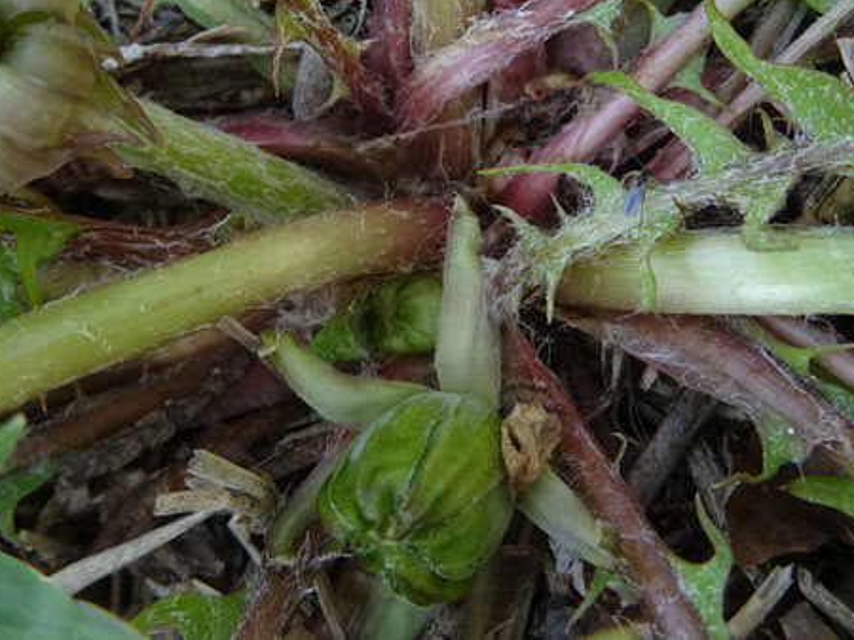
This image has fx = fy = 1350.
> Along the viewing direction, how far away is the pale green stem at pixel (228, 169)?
Close to 8 centimeters.
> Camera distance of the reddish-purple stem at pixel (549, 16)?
Roughly 8 centimeters from the viewpoint.
